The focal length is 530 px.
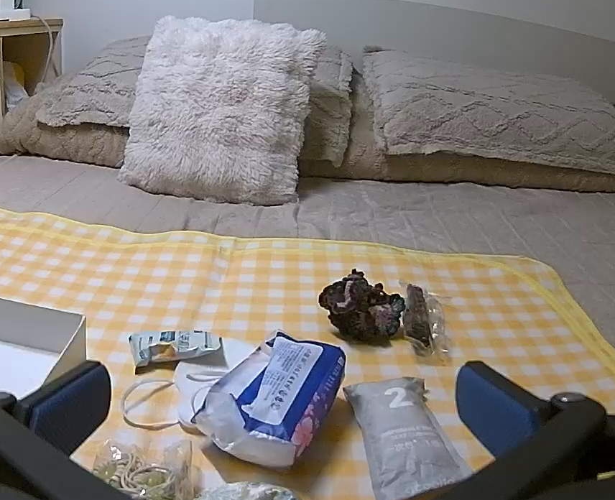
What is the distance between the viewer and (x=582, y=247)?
0.849m

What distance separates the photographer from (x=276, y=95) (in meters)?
0.957

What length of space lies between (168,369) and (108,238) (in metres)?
0.343

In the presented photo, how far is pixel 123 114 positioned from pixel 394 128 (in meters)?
0.576

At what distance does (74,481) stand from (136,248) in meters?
0.716

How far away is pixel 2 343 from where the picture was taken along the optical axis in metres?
0.480

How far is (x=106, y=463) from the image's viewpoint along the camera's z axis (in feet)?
1.192

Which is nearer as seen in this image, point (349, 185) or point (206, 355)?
point (206, 355)

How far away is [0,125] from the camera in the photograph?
1.089m

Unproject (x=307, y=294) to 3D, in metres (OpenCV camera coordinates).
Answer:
(0.000, 0.055, 0.659)

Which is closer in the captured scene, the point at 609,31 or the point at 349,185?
the point at 349,185

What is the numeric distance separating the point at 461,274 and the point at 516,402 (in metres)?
0.659

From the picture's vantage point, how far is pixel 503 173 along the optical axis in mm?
1127

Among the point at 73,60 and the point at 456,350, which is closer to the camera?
the point at 456,350

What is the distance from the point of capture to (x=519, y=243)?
0.851 metres

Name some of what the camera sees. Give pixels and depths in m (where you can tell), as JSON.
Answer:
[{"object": "grey sachet", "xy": [406, 439], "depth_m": 0.394}, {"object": "blue-white tissue pack", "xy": [276, 396], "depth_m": 0.388}, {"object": "yellow checked cloth", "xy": [205, 266], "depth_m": 0.708}, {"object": "dark scrunchie", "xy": [359, 299], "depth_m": 0.556}, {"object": "white face mask", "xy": [193, 409]}, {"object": "small snack packet", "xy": [172, 345], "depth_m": 0.497}]

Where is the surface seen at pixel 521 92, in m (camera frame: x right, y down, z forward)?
(0.525, -0.379, 1.188)

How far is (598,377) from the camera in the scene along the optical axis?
1.664 ft
